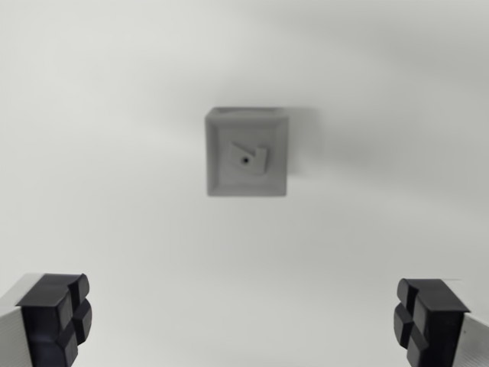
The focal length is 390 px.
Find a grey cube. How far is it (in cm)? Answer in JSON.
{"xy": [247, 137], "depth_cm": 25.3}
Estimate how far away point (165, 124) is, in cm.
30.3
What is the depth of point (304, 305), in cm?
34.7
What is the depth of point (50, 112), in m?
0.301
